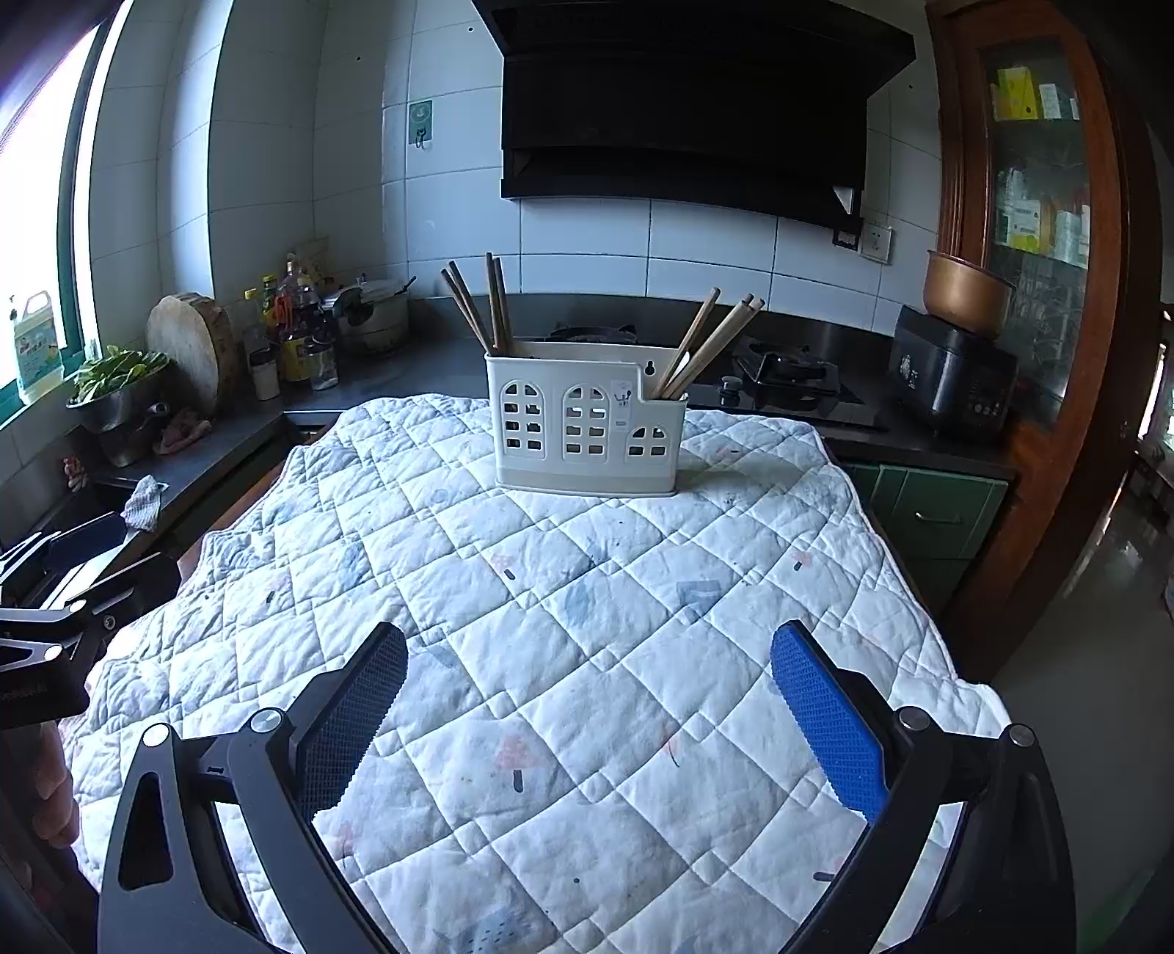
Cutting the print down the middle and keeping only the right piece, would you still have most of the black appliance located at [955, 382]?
yes
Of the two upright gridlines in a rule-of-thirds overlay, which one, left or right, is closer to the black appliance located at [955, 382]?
right
